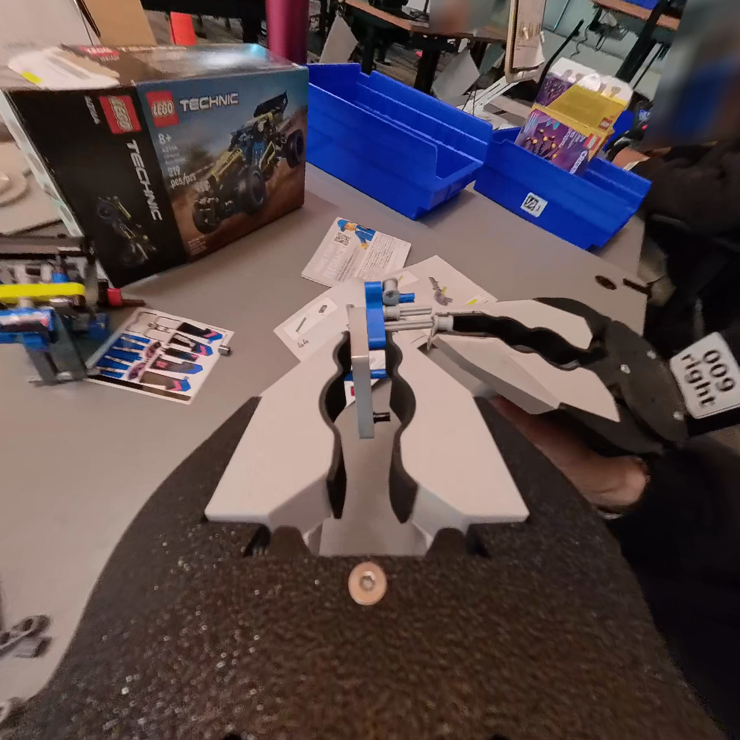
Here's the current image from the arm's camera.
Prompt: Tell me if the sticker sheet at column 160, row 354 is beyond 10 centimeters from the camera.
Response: yes

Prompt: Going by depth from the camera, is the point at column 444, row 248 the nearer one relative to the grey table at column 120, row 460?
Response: no

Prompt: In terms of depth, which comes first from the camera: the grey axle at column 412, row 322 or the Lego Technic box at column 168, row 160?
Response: the grey axle

